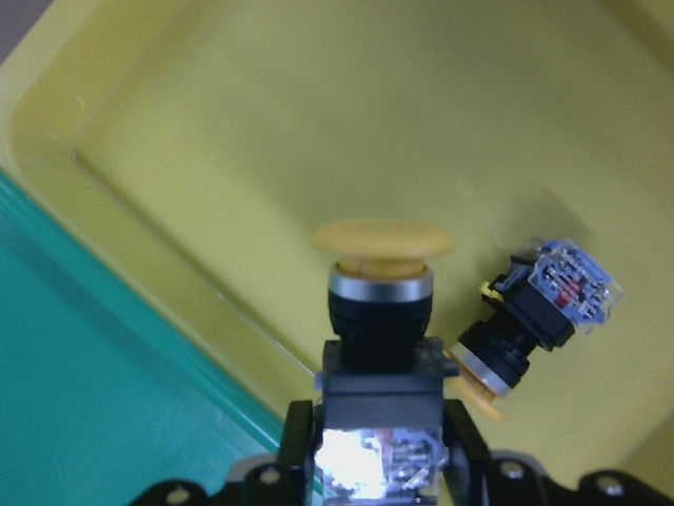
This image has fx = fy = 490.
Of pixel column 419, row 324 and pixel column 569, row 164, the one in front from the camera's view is pixel column 419, row 324.
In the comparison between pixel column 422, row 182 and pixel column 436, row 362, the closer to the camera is pixel column 436, row 362.
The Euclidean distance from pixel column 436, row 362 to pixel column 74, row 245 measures 0.142 metres.
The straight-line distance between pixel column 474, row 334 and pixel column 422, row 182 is 0.069 metres.
